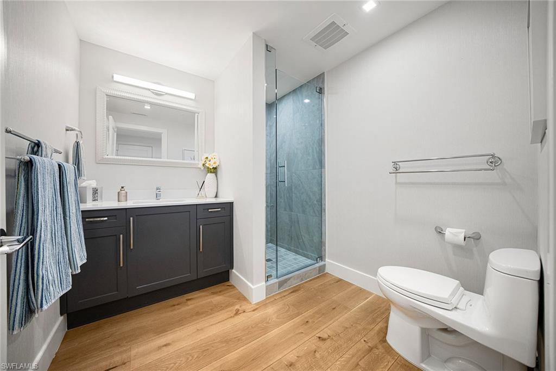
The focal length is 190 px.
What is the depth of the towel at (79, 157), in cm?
145.9
